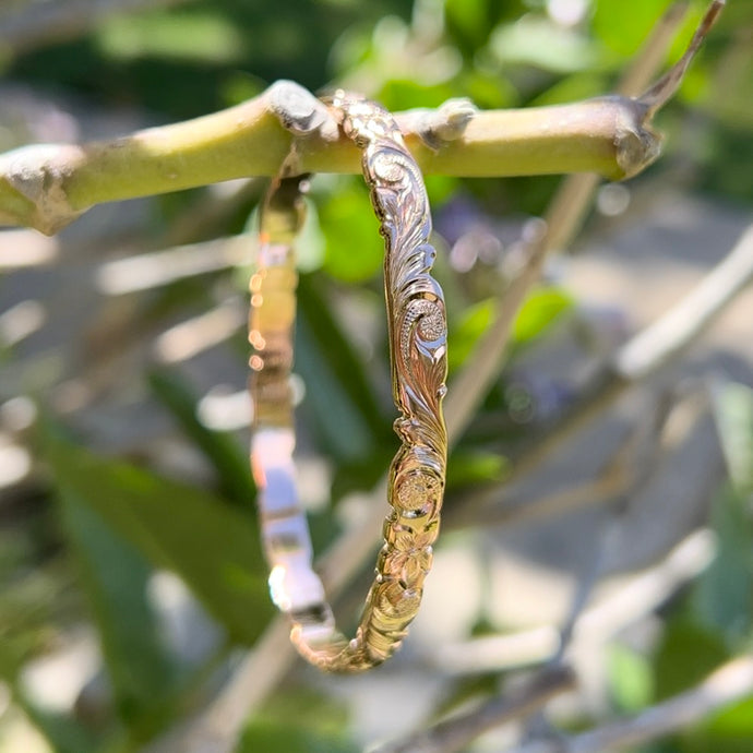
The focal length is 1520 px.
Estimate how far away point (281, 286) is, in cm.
21.9
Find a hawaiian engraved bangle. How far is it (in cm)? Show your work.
Pixel: (410, 402)
Opposite edges: (345, 668), (362, 100)
Apparent span = √((362 − 345)² + (668 − 100)²) = 568 px
Physical span ≈ 6.2 cm
Distance = focal length × physical span ÷ apparent span = 1520 × 6.2 ÷ 568 = 16.6 cm
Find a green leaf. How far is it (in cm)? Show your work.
Pixel: (118, 608)
Opposite edges: (70, 479), (151, 710)
Apparent span = √((151 − 70)² + (710 − 479)²) = 245 px
Physical span ≈ 4.2 cm
Distance = focal length × physical span ÷ apparent span = 1520 × 4.2 ÷ 245 = 26.1 cm
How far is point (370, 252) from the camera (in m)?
0.269
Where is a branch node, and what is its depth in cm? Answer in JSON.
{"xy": [440, 121], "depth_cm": 15.4}
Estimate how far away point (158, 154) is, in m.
0.149
